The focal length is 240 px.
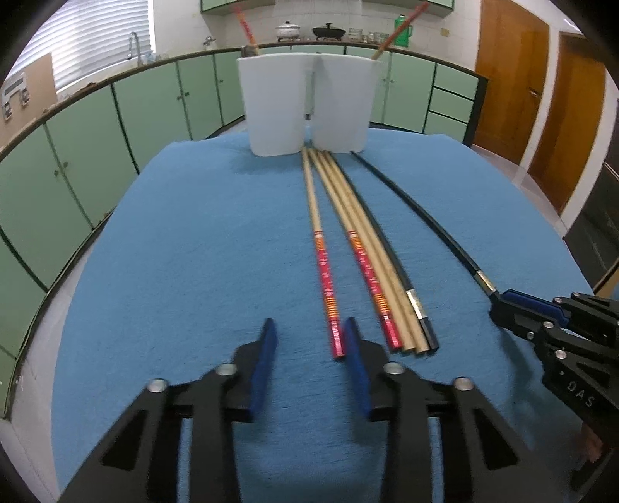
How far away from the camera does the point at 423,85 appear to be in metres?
1.342

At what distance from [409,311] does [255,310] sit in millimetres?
89

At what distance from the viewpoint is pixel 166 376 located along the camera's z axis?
104mm

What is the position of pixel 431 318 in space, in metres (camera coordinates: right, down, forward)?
(0.075, 0.034, 0.129)

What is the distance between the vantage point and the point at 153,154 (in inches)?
45.16

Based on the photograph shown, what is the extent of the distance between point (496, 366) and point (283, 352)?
134mm

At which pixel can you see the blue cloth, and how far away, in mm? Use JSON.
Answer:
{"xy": [194, 252], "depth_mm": 162}

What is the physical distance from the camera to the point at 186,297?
0.137 meters

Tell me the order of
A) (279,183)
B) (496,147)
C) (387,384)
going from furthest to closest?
(496,147), (279,183), (387,384)

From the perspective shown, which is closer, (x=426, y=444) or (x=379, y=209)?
(x=426, y=444)

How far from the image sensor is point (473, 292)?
140 millimetres

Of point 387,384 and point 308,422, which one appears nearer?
point 387,384

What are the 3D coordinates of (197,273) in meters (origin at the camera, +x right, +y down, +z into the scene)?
(-0.077, 0.007, 0.149)

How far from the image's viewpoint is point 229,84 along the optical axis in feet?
5.127

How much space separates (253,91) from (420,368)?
0.267m

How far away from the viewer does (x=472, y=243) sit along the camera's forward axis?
17.2 cm

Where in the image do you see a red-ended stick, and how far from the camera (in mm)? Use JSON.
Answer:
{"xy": [323, 263], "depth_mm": 152}

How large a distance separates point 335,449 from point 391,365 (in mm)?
52

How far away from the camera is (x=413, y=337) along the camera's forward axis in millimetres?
117
